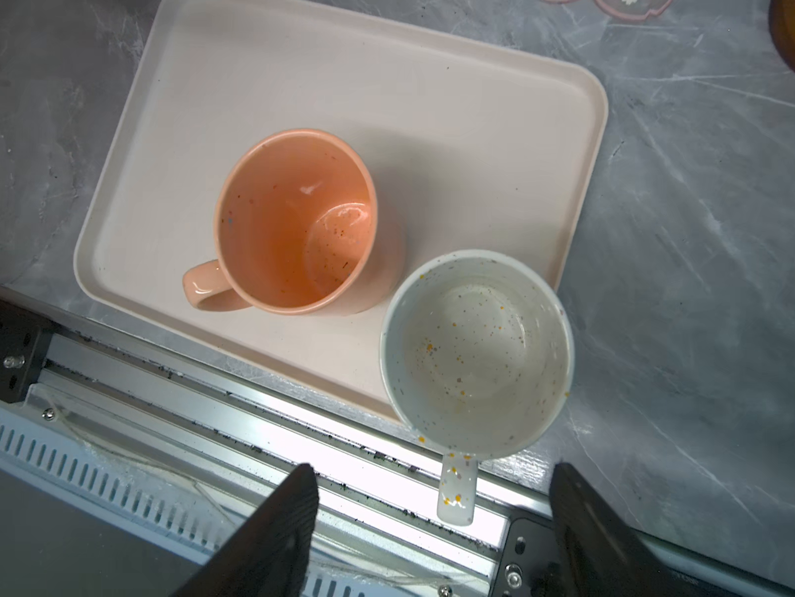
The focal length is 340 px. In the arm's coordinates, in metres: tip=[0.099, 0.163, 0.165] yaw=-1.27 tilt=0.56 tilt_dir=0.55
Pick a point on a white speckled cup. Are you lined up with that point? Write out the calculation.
White speckled cup: at (475, 351)
Spot straight below the gripper: (460, 382)
Error right in the image ≈ 0.010 m
Error up in the image ≈ 0.020 m
Image right, in the arm's axes = (cos(yaw), sin(yaw)) = (cos(-1.27), sin(-1.27)) = (0.296, -0.955)
Image up, in the arm's axes = (-sin(yaw), cos(yaw)) = (0.955, 0.296)
Move = error right × image right + error up × image up = 0.010 × (0.296, -0.955) + 0.020 × (0.955, 0.296) = (0.022, -0.004) m
New position = tip + move = (0.099, 0.163) + (0.022, -0.004) = (0.121, 0.159) m
Distance to move = √(0.022² + (-0.004)²) = 0.022 m
Lined up (within 0.02 m)? 0.022 ≥ 0.02, so no
